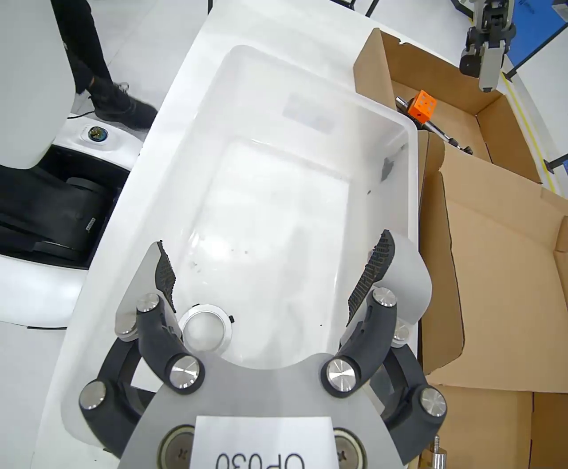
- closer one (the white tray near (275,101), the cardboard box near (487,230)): The white tray.
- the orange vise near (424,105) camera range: 31.1 cm.
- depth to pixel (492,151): 39.2 cm.
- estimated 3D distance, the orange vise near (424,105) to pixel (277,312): 37.3 cm.
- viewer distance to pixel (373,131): 23.3 cm.
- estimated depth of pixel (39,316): 42.9 cm.
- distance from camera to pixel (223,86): 20.3 cm.
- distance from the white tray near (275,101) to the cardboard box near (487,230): 31.4 cm.
